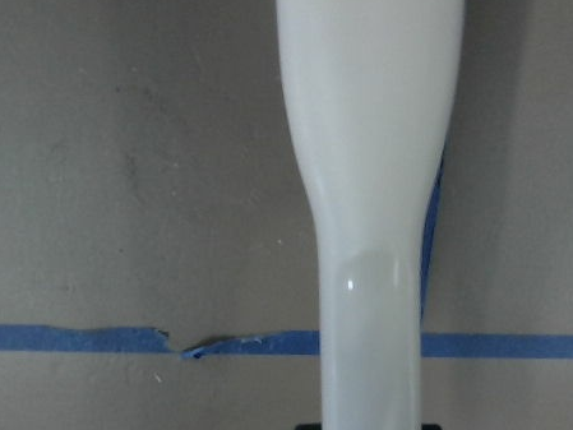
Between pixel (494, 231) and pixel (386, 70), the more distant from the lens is pixel (494, 231).
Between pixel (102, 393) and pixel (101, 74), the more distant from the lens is pixel (102, 393).
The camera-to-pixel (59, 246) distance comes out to 19.3 cm.
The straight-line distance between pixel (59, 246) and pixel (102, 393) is 5.6 cm.
